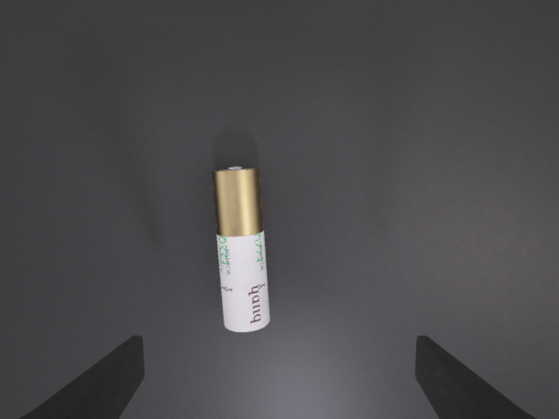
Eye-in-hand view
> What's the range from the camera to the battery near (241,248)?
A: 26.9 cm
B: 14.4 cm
B
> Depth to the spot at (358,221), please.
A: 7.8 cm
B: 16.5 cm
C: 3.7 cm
B
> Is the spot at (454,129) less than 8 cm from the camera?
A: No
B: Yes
A
